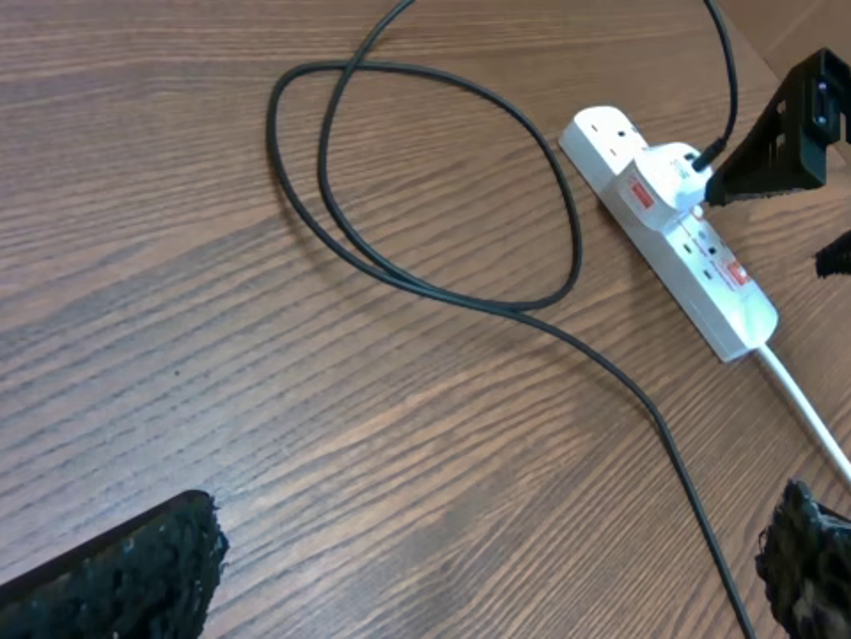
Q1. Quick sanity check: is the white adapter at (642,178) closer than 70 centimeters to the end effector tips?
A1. Yes.

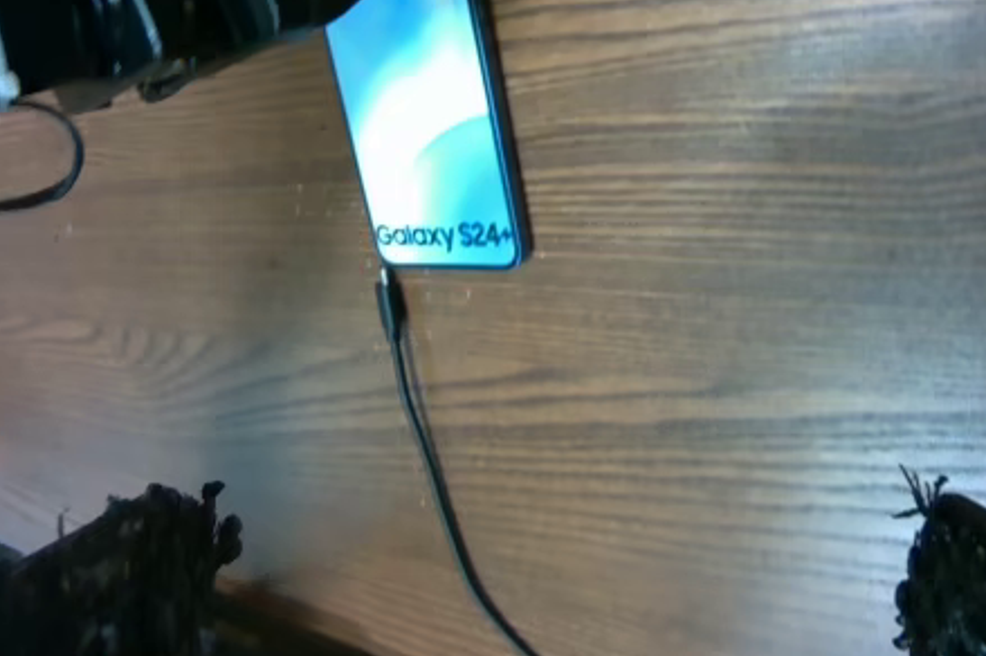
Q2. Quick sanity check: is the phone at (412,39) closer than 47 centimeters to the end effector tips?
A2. Yes.

